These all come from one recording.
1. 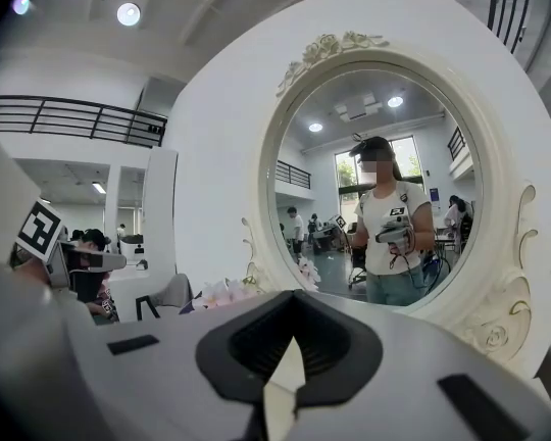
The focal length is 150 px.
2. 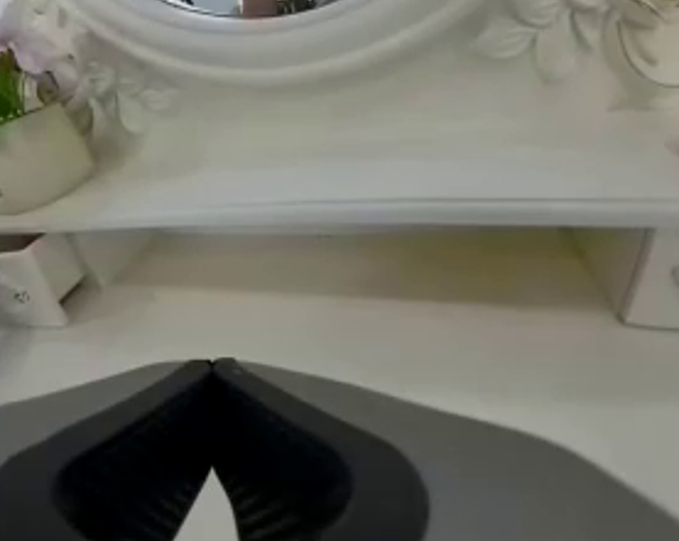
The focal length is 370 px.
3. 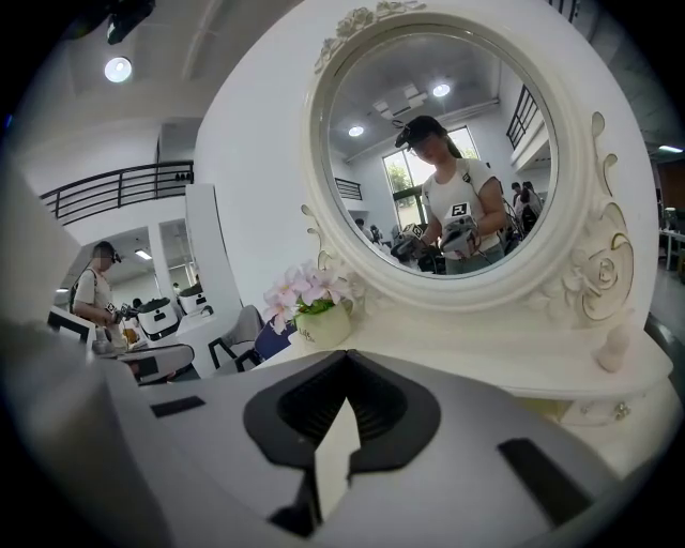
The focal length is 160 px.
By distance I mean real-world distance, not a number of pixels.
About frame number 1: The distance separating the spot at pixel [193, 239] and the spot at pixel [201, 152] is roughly 49.7 centimetres.
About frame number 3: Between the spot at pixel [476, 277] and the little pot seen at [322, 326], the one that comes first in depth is the spot at pixel [476, 277].
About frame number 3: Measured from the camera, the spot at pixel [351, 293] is 37.7 centimetres away.
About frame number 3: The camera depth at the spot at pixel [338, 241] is 34.6 centimetres.
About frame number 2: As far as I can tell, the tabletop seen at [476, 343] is 23.6 centimetres from the camera.
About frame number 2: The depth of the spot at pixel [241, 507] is 10.2 centimetres.
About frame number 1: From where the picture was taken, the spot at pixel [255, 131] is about 44.2 centimetres away.
